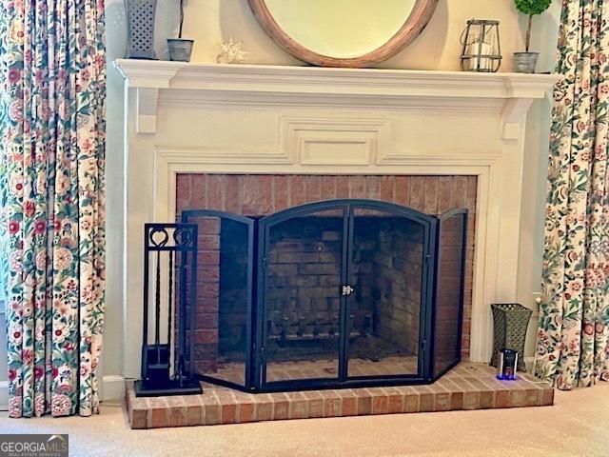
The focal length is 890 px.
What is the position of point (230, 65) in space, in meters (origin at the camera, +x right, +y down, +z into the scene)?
(-0.33, -0.74, 4.02)

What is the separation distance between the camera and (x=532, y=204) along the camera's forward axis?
15.6 feet

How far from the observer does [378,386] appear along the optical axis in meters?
4.30

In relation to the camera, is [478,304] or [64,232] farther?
[478,304]

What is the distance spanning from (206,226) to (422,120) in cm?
120

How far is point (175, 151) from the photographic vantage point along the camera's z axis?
163 inches

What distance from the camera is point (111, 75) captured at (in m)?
4.08

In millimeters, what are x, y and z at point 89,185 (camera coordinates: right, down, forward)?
(-953, -192, 3939)

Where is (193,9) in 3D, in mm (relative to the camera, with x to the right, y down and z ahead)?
(-510, -1009, 4082)

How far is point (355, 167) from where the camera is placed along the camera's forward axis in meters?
4.36

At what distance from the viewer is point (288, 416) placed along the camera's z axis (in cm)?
408

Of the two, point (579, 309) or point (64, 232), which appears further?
point (579, 309)

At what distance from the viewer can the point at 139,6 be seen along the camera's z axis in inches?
154

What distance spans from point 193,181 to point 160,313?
650mm

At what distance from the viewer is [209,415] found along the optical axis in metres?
3.97

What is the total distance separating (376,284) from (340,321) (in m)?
0.29

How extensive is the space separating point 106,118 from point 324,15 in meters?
1.15

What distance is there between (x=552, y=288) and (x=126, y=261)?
7.21 feet

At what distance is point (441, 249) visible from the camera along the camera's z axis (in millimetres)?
4430

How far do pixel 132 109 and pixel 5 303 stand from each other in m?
1.05
